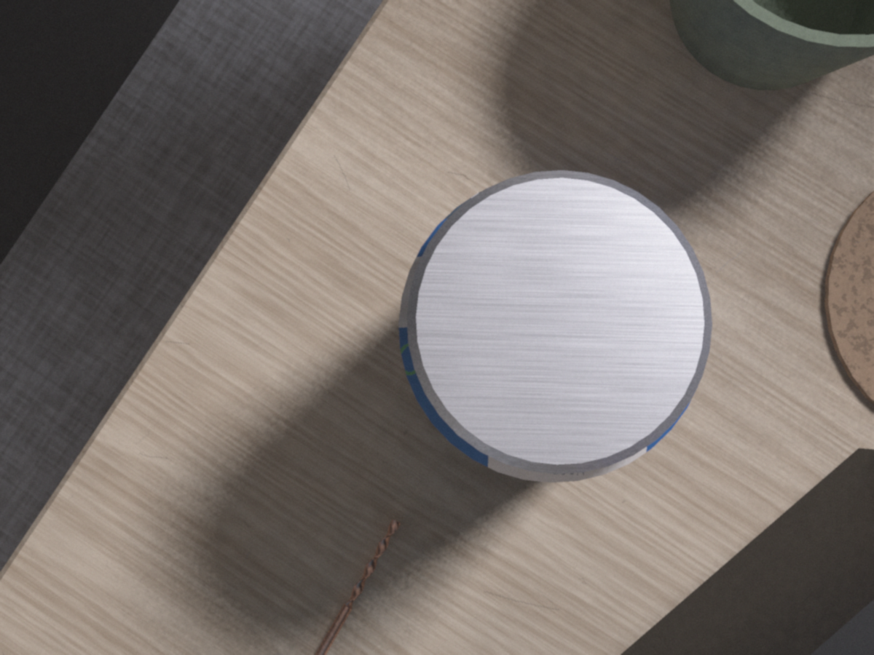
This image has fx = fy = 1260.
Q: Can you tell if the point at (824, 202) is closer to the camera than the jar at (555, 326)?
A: No.
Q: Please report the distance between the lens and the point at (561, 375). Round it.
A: About 26 cm.
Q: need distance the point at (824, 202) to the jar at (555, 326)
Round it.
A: About 17 cm.
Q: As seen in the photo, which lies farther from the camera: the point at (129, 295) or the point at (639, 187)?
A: The point at (129, 295).
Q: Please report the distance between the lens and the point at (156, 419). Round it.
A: About 40 cm.
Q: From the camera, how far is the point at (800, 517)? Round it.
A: About 37 cm.
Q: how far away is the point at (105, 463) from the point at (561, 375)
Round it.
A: About 19 cm.
